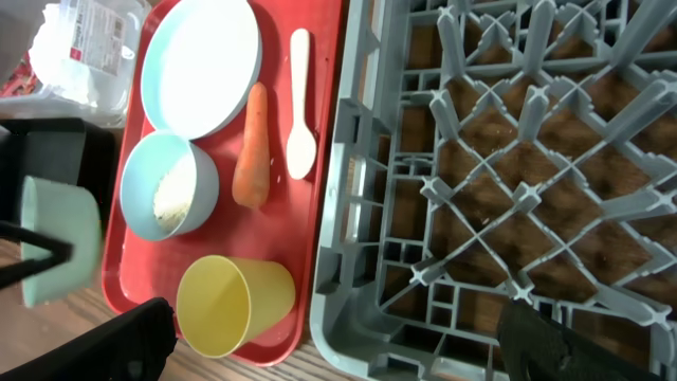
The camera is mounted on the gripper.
Measured at the fingertips, my distance to the yellow cup at (234, 302) is 0.241 meters.
